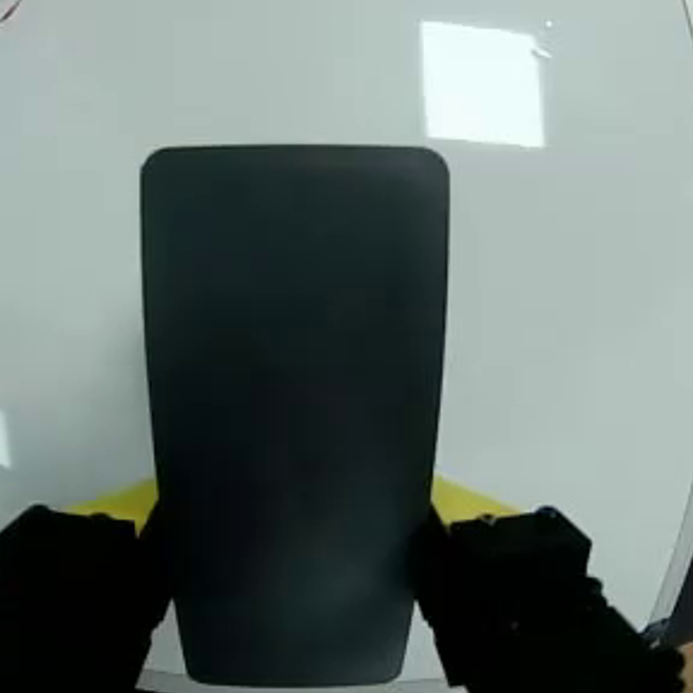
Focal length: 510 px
Camera-to-eraser range?
Answer:
0.079 m
In the real world, how wide is the eraser?
Answer:
0.047 m
